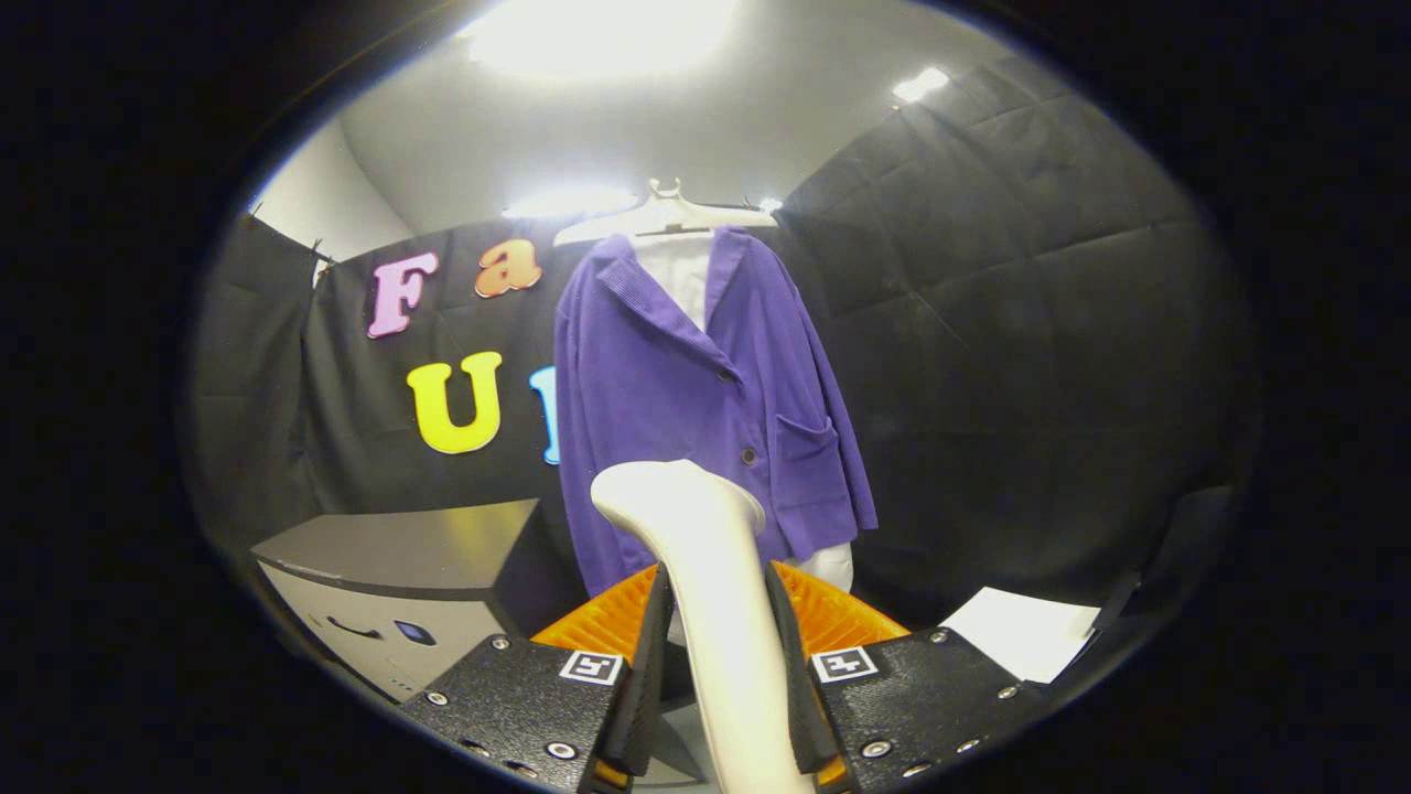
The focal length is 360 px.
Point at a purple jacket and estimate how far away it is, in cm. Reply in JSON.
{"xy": [684, 408], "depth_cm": 46.0}
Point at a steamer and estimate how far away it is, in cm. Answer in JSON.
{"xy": [706, 596], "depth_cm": 11.2}
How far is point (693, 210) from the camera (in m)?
0.530
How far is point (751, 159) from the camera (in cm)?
222.7
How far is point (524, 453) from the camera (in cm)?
90.8
